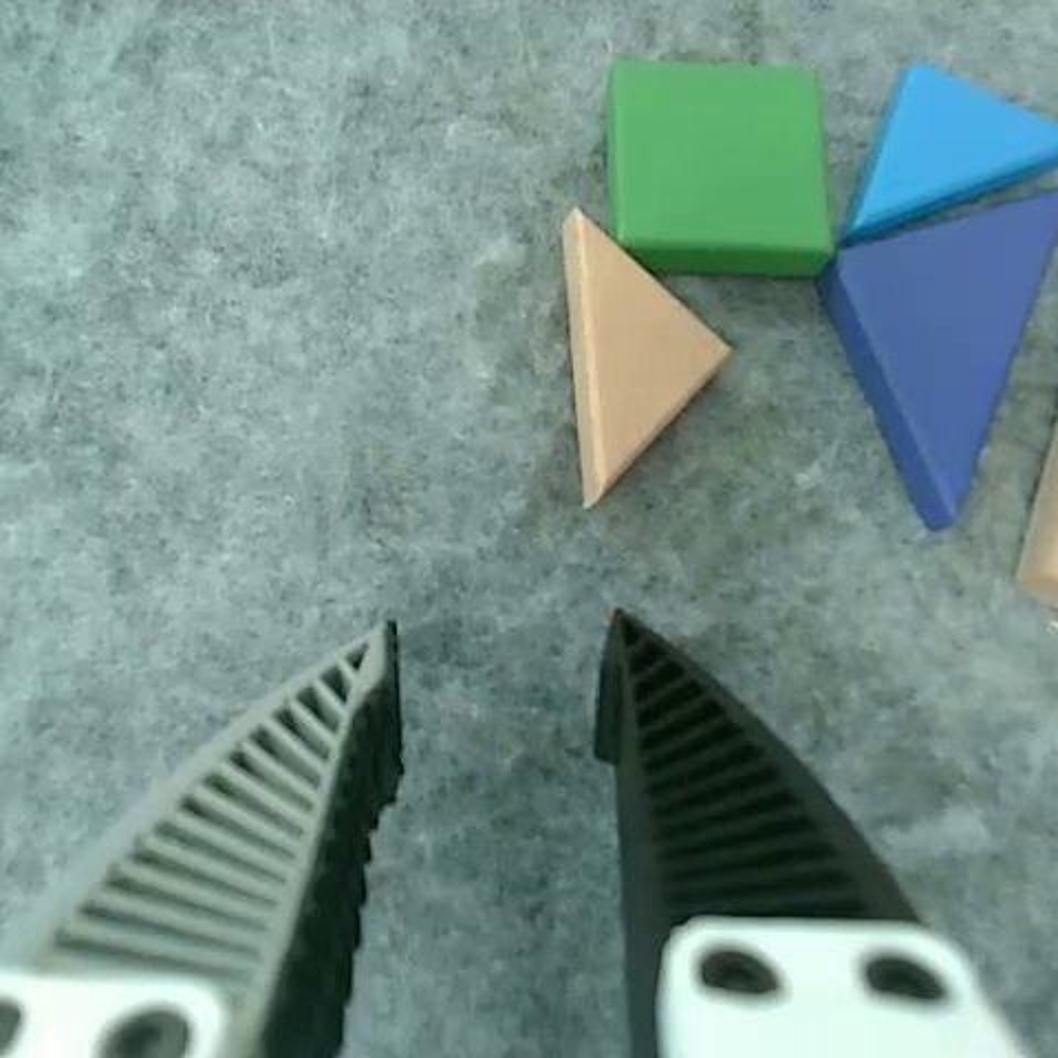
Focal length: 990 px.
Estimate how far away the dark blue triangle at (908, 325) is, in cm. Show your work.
True size ≈ 3.1 cm
Edge pixels: (824, 296), (1011, 362)
Size in the image = sqrt((1011 - 824)^2 + (362 - 296)^2) = 198 px
Depth = focal length * true size / size in the image = 990 * 3.1 / 198 = 15.5 cm
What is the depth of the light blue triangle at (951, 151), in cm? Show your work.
True size ≈ 2.5 cm
Edge pixels: (919, 65), (969, 199)
Size in the image = sqrt((969 - 919)^2 + (199 - 65)^2) = 143 px
Depth = focal length * true size / size in the image = 990 * 2.5 / 143 = 17.3 cm
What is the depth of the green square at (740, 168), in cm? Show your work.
True size ≈ 3.5 cm
Edge pixels: (609, 168), (825, 168)
Size in the image = 825 - 609 = 216 px
Depth = focal length * true size / size in the image = 990 * 3.5 / 216 = 16.0 cm
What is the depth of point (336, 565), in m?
0.15
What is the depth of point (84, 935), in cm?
7.9
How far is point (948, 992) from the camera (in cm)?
7.3
